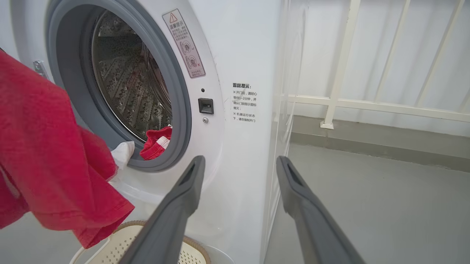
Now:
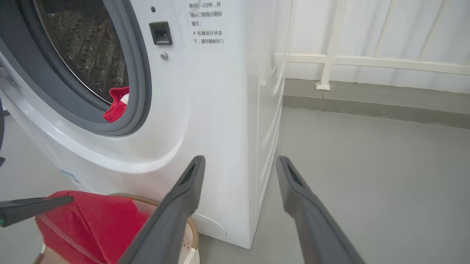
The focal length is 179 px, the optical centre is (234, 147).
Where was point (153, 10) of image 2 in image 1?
[203, 90]
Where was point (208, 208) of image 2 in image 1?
[220, 240]
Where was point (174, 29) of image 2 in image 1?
[218, 106]
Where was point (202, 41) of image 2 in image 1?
[239, 119]
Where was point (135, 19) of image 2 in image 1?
[188, 94]
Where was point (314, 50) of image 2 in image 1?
[318, 93]
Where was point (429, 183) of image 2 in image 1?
[431, 226]
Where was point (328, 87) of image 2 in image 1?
[332, 126]
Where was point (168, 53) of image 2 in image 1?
[209, 119]
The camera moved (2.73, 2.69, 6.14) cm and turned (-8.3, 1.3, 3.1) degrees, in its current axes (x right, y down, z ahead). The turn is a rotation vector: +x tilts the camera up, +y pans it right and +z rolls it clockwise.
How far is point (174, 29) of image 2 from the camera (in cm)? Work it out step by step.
In image 1: (218, 106)
Lens distortion: small
Without the rotation = (218, 106) rotated by (8.3, -1.3, -3.1) degrees = (210, 79)
Shift in y = 79 − 29 = 50 px
Pixels from centre = 79 − 147 = -68 px
Depth = (focal length × move down − pixels from centre × move ahead) / shift = (179 × 2.69 − (-68) × 6.14) / 50 = (481.51 − (-417.52)) / 50 = 899.03 / 50 = 18.0 cm
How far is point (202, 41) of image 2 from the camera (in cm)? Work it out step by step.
In image 1: (239, 119)
Lens distortion: small
Without the rotation = (239, 119) rotated by (8.3, -1.3, -3.1) degrees = (233, 92)
Shift in y = 92 − 41 = 51 px
Pixels from centre = 92 − 147 = -55 px
Depth = (focal length × move down − pixels from centre × move ahead) / shift = (179 × 2.69 − (-55) × 6.14) / 51 = (481.51 − (-337.7)) / 51 = 819.21 / 51 = 16.1 cm
